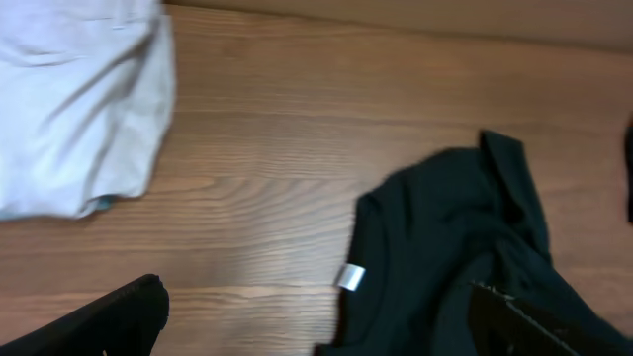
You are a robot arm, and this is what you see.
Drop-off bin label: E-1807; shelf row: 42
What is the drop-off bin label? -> The drop-off bin label is E-1807.
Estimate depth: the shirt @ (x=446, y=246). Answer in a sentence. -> Its depth is about 15.6 inches.
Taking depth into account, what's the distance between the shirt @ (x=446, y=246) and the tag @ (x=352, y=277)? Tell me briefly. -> Close to 5.2 inches.
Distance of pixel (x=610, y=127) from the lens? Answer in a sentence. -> It's roughly 20.5 inches from the lens.
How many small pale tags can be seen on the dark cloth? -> One.
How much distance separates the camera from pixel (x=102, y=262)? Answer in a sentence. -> I'd say 13.0 inches.
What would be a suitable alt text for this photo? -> Crumpled pieces of fabric lie on a wooden surface, seen from above with a gripper at the bottom edge.
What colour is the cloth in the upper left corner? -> The cloth in the upper left corner is white or very pale blue.
